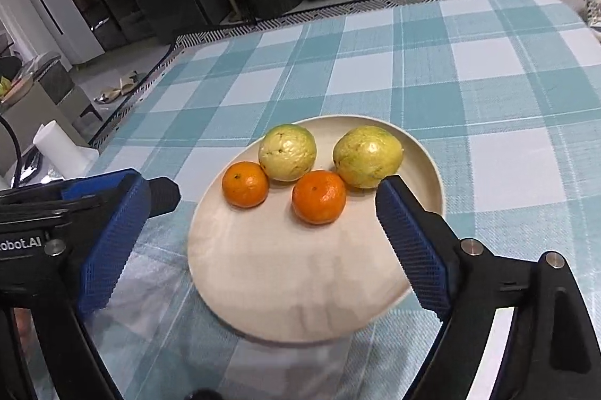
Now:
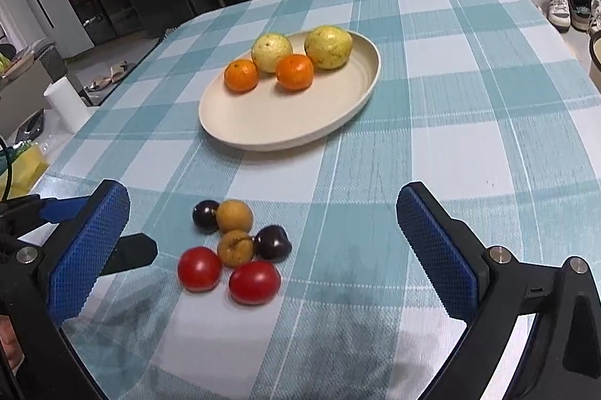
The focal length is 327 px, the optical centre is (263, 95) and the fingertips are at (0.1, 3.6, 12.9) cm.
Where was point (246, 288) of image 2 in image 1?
out of view
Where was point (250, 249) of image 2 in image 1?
out of view
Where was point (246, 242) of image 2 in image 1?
out of view
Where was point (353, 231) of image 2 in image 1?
out of view
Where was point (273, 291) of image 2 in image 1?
out of view
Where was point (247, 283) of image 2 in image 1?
out of view
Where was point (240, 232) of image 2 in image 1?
out of view
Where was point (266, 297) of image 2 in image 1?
out of view
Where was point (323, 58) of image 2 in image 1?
[361, 182]
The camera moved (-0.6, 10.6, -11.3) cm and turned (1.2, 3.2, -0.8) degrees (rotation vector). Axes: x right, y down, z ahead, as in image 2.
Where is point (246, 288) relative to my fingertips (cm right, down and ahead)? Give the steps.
In image 1: out of view, so can't triangulate
Depth ≈ 16.7 cm
Right of the camera ≈ -1.0 cm
Down from the camera ≈ 11.3 cm
From the fingertips = (right, down, depth) − fingertips = (-1.0, 11.3, 16.7) − (0.1, 3.6, 12.9) = (-1.1, 7.7, 3.8) cm
Between the fingers? no
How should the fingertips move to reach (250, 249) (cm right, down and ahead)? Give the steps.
In image 1: out of view, so can't triangulate
Depth ≈ 19.8 cm
Right of the camera ≈ -0.8 cm
Down from the camera ≈ 10.1 cm
From the fingertips = (right, down, depth) − fingertips = (-0.8, 10.1, 19.8) − (0.1, 3.6, 12.9) = (-0.9, 6.5, 6.9) cm
Between the fingers? no
